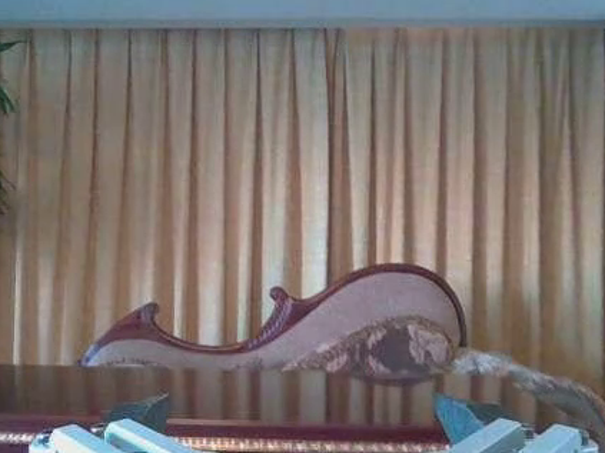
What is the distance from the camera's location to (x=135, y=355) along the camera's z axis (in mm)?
2278

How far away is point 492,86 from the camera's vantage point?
309.9cm

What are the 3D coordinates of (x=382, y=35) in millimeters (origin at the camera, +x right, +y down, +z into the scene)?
(426, -1025, 3120)

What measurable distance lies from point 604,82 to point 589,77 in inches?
3.05

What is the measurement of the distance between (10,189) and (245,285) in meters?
1.37

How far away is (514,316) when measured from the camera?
2982 mm

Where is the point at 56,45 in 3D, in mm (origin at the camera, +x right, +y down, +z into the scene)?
(-1334, -983, 3051)

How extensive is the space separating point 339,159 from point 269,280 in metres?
0.75

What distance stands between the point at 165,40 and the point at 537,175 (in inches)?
83.10

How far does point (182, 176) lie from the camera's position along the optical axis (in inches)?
117.94

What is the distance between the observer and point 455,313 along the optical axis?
240.6cm

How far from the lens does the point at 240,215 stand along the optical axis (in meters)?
2.98

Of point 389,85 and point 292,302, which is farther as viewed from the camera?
point 389,85

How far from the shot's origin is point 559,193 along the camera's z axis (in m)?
3.05

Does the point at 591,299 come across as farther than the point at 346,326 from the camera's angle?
Yes

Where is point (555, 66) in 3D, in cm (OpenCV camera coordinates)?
(134.9, -85.0, 311.9)

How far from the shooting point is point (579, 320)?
298.6 centimetres

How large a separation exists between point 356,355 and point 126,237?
1.48m

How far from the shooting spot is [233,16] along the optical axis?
2810 mm

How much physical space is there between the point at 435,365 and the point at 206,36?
209.6 cm
